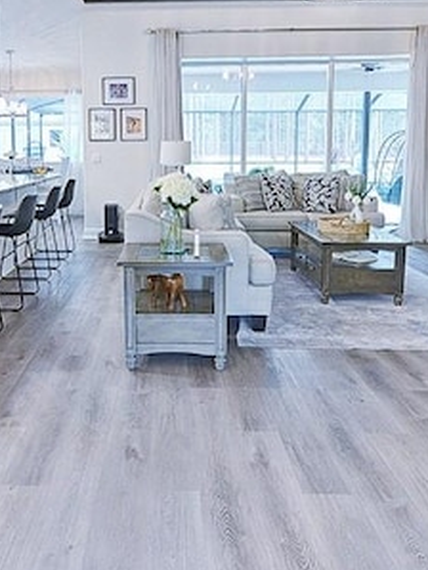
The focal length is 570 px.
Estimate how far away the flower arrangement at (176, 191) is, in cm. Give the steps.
Endpoints: (159, 177), (188, 208)
Actual size ~ 25.0 cm
Size in the image = sqrt((188 - 159)**2 + (208 - 177)**2) = 42 px
Depth = focal length * actual size / size in the image = 570 * 25.0 / 42 = 339.3 cm
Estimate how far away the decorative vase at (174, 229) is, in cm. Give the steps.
Endpoints: (172, 204), (172, 255)
Actual size ~ 30.0 cm
Size in the image = 255 - 204 = 51 px
Depth = focal length * actual size / size in the image = 570 * 30.0 / 51 = 335.3 cm
